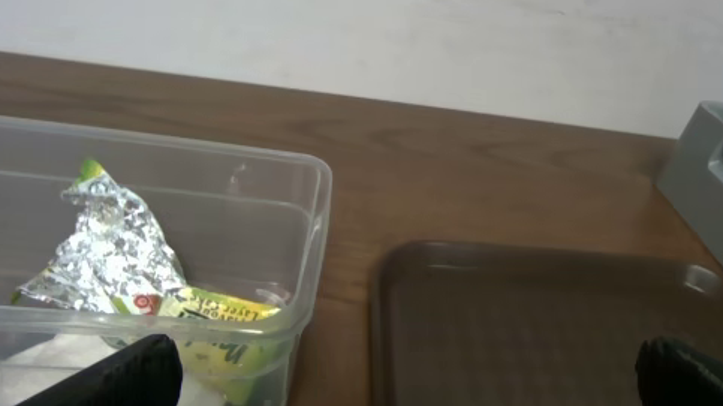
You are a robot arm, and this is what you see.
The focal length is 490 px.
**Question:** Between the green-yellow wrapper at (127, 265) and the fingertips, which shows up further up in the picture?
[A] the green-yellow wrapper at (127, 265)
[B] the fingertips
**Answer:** A

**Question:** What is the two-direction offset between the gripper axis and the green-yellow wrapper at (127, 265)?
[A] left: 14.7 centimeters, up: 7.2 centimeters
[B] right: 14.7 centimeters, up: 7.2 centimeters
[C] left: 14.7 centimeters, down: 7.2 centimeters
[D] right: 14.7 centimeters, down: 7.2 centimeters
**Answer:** C

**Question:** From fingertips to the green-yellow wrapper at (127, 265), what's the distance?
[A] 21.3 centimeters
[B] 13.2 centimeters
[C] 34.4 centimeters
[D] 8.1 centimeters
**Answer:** A

